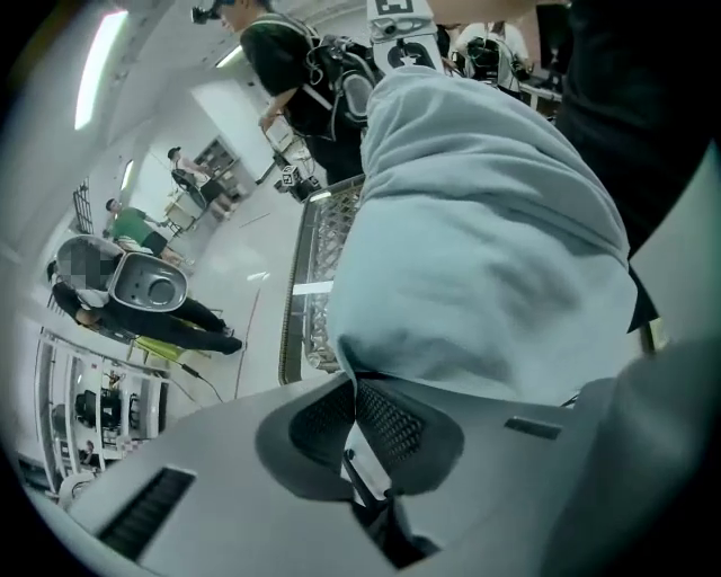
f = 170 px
Determine the distance from the spot at x=212, y=370 to the spot at x=249, y=169. Answer in meters.
about 3.47 m
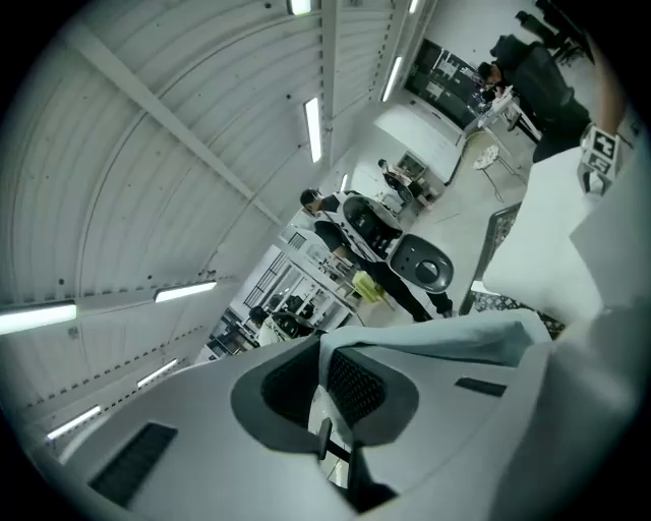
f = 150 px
Determine the distance from the spot at x=436, y=223 to the spot at x=425, y=297. Answer in meters.
about 1.69 m
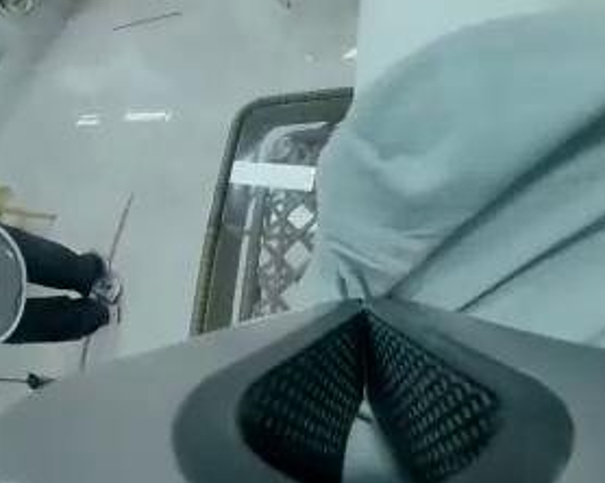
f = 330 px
Determine the distance from the spot at x=303, y=1 to the spot at x=170, y=29. Answer in meters.
about 0.88 m
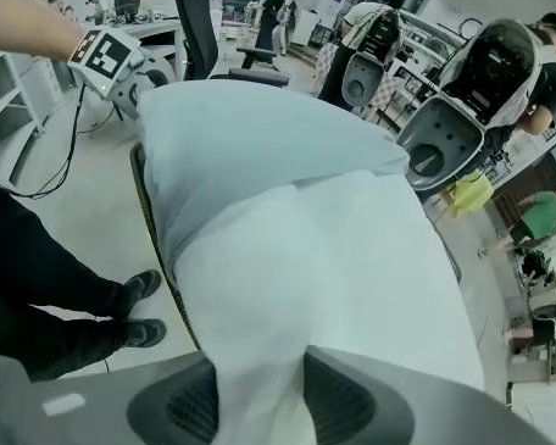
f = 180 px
Determine the distance from the spot at x=105, y=298 to the spot at x=111, y=282. Answer in meters.
about 0.09 m
